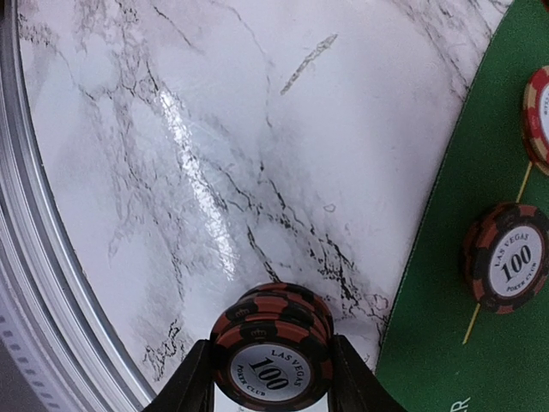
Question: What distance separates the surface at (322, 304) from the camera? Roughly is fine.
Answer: 0.10 m

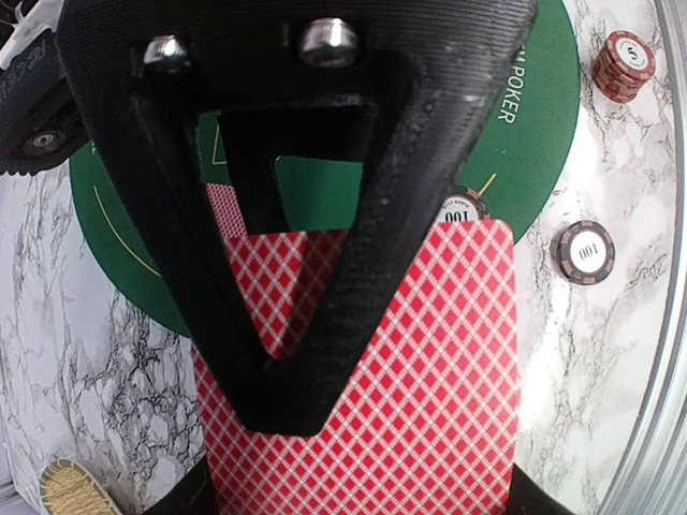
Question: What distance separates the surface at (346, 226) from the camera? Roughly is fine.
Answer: 0.23 m

